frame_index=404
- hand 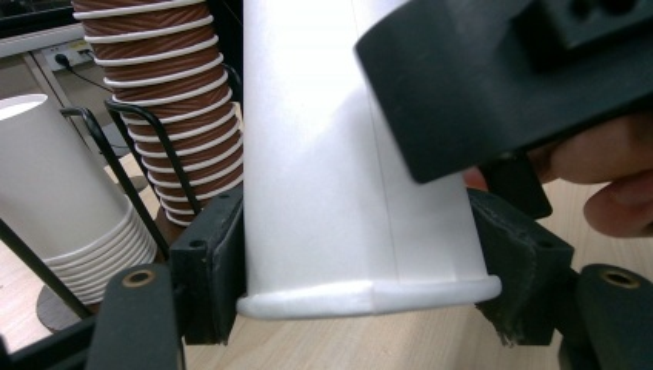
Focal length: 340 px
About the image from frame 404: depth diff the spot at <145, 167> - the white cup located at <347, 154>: 0.225 meters
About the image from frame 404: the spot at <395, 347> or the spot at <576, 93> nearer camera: The spot at <576, 93>
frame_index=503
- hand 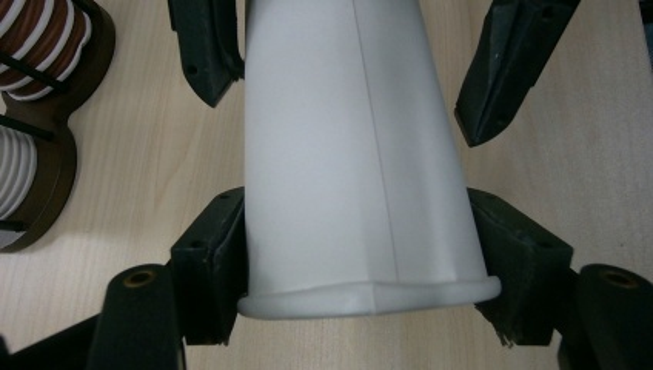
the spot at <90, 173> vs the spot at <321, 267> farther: The spot at <90, 173>
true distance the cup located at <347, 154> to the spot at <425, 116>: 0.022 meters
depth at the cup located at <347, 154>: 0.067 meters
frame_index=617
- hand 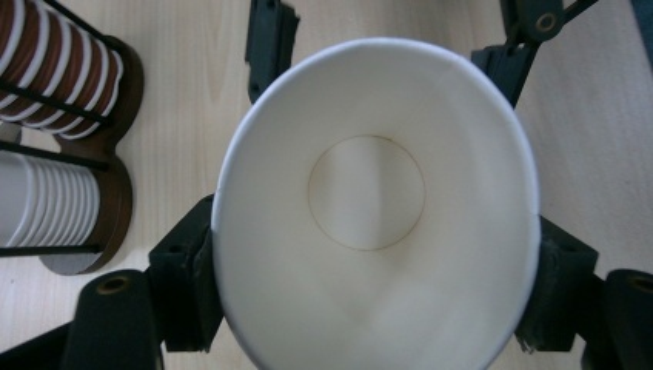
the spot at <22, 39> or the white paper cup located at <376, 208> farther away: The spot at <22, 39>
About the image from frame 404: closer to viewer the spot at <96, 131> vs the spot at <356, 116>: The spot at <356, 116>
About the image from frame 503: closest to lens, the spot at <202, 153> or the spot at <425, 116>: The spot at <425, 116>
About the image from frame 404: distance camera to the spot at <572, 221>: 0.265 meters
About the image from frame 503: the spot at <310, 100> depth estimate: 0.073 meters
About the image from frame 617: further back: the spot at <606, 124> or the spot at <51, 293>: The spot at <51, 293>
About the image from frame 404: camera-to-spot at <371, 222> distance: 0.064 meters
